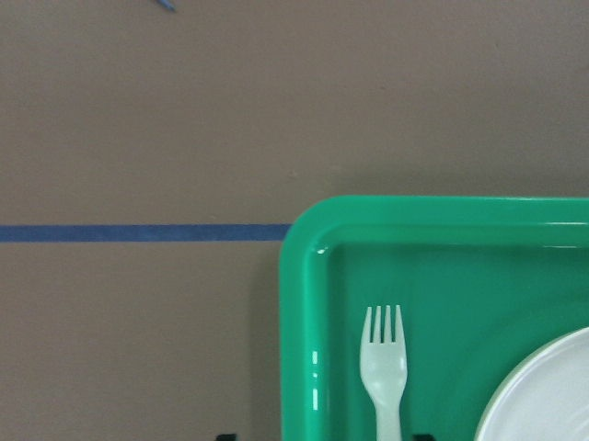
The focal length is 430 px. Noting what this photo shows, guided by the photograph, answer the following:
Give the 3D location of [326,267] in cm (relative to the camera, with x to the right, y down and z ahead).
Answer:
(1.8, 2.7, 24.9)

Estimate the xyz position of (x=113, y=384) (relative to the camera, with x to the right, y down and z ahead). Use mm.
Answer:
(-111, 100, 263)

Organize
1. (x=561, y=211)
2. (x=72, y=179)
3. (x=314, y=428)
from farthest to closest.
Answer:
(x=72, y=179), (x=314, y=428), (x=561, y=211)

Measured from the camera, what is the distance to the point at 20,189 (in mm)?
264

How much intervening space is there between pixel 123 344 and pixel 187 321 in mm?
43

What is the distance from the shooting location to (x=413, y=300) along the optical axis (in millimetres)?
245

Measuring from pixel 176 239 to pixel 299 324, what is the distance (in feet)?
0.299

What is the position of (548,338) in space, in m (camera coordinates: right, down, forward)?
(0.145, 0.066, 0.243)

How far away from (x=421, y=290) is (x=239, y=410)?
0.427 feet

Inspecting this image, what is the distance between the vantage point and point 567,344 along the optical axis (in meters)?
0.230

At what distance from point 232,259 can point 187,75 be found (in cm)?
11.4

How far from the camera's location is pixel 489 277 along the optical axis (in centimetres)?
24.3

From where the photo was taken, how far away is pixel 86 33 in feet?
0.855

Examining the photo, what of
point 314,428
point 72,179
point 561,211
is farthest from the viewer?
point 72,179

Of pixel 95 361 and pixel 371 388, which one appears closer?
pixel 371 388

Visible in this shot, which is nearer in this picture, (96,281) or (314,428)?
(314,428)

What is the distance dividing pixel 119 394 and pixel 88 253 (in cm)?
8.9

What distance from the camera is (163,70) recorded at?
0.258 m

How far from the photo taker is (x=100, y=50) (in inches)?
10.25

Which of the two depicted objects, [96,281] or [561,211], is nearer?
[561,211]

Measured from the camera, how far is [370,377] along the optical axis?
24.2 cm

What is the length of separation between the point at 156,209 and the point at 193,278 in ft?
0.157

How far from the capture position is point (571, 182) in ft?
0.810
